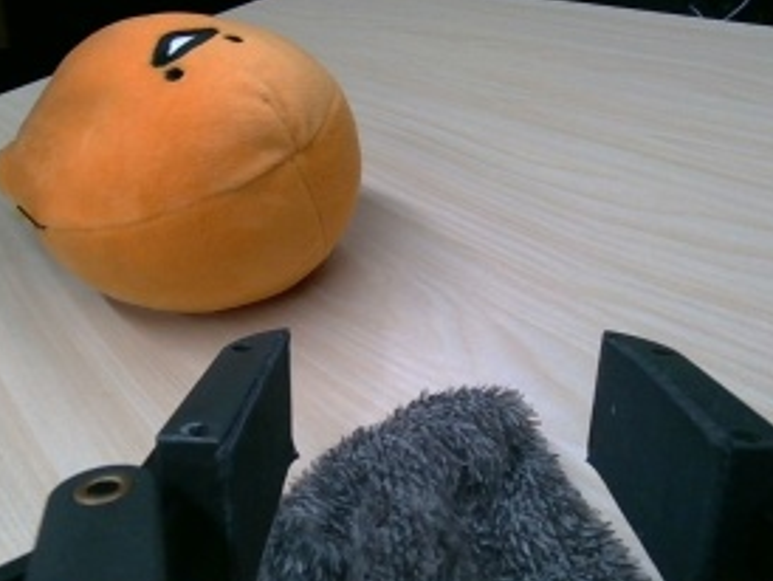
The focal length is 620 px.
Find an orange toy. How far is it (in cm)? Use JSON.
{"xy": [173, 167], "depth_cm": 20.3}
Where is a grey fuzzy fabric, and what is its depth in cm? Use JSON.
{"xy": [447, 562], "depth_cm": 13.1}
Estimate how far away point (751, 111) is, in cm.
32.8
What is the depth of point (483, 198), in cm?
29.9
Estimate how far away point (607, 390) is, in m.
0.095
